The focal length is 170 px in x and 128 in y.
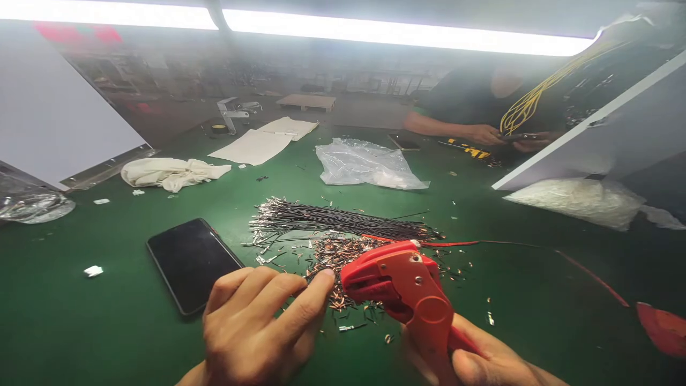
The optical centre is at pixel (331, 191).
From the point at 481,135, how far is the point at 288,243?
74.6cm

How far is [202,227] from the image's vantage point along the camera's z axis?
0.931ft

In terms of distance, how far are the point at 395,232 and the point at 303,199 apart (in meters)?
0.202

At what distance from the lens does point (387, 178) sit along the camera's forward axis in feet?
1.308

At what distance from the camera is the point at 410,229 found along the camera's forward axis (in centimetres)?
31.0

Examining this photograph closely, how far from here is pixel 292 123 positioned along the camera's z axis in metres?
0.716

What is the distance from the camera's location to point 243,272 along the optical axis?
0.431 ft

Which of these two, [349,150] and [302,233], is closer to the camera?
[302,233]

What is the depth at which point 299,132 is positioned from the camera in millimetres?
658

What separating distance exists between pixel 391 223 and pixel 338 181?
0.170m

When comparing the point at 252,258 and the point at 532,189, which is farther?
the point at 532,189

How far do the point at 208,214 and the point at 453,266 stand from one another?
438 millimetres

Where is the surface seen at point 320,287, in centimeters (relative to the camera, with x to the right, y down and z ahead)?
(-0.8, 9.0, 12.0)

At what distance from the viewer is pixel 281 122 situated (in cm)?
71.1

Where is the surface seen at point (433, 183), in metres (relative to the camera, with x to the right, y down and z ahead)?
(0.274, -0.030, 0.454)

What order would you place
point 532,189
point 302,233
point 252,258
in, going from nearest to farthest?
point 252,258 < point 302,233 < point 532,189

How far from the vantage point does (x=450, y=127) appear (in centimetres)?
61.9

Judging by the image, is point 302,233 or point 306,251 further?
point 302,233

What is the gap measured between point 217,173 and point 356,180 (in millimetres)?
340

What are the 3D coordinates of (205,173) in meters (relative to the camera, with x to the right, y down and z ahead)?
(-0.286, -0.055, 0.385)

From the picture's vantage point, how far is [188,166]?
1.255ft

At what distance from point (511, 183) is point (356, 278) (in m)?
0.530

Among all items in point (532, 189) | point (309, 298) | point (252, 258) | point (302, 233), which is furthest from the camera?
point (532, 189)
